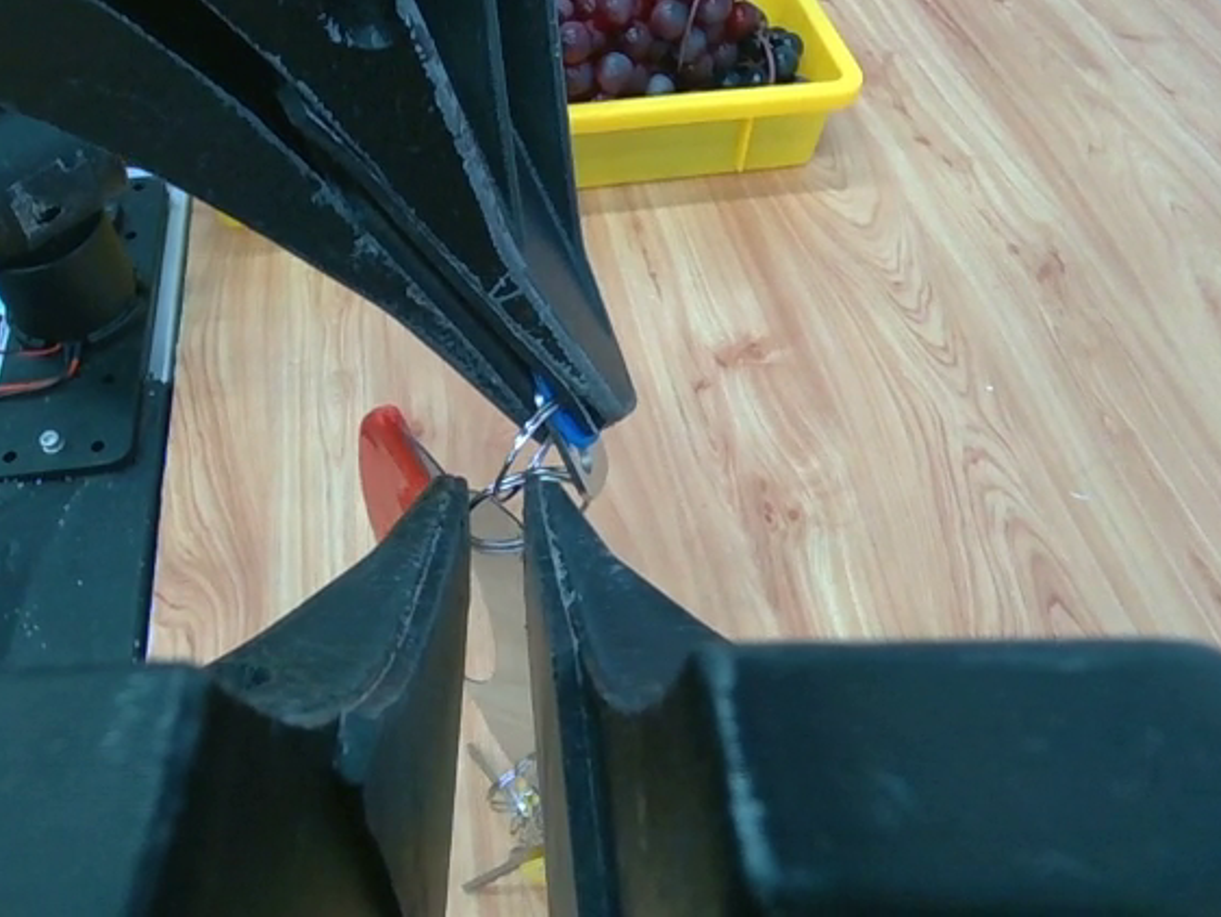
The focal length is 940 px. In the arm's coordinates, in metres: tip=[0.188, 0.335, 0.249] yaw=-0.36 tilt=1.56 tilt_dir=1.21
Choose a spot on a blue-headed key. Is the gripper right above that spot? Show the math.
Blue-headed key: pixel (576, 442)
Where the gripper would land: (489, 855)
Error right in the picture ≈ 0.017 m
Error up in the picture ≈ 0.006 m
Picture right, in the arm's axes = (cos(yaw), sin(yaw)) = (cos(-0.36), sin(-0.36)) = (0.936, -0.352)
Picture up, in the arm's axes = (-sin(yaw), cos(yaw)) = (0.352, 0.936)
Move = error right * picture right + error up * picture up = 0.017 * (0.936, -0.352) + 0.006 * (0.352, 0.936) = (0.018, 0.000) m
Target = tip + move = (0.188, 0.335) + (0.018, 0.000) = (0.206, 0.335) m
Length of the move = sqrt(0.018^2 + 0.000^2) = 0.018 m
Lined up (within 0.02 m)? 0.018 < 0.02, so yes
